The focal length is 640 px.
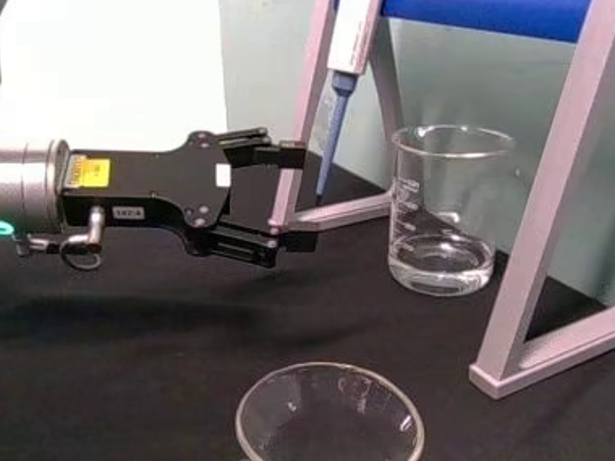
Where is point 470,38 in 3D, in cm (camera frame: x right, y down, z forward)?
(14.3, -16.9, 57.7)

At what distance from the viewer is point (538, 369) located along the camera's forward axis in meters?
0.40

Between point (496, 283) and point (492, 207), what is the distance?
2.84 inches

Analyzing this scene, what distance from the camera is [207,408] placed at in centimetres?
37.8

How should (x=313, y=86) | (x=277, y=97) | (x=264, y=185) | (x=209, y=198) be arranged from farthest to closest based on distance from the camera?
(x=277, y=97) → (x=264, y=185) → (x=313, y=86) → (x=209, y=198)

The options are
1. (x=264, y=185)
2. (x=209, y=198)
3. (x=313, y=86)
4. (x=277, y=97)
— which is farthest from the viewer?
(x=277, y=97)

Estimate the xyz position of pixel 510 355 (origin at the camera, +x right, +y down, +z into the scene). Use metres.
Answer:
(0.122, 0.075, 0.381)

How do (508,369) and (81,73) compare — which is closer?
(508,369)

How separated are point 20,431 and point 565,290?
1.355 ft

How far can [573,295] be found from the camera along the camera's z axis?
507mm

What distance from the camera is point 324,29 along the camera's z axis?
52.4cm

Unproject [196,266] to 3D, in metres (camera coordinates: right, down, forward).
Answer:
(-0.097, 0.032, 0.553)

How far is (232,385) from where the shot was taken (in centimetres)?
39.8

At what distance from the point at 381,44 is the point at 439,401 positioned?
1.075 feet

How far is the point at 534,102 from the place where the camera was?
1.729ft

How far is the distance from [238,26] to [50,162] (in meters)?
0.71

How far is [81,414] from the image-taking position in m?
0.37

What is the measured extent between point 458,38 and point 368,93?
15.8 cm

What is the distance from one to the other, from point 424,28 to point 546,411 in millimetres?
392

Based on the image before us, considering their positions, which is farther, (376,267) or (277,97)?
(277,97)

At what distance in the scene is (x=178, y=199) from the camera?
364 mm

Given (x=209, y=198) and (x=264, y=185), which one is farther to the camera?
(x=264, y=185)

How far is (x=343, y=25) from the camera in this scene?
497 mm
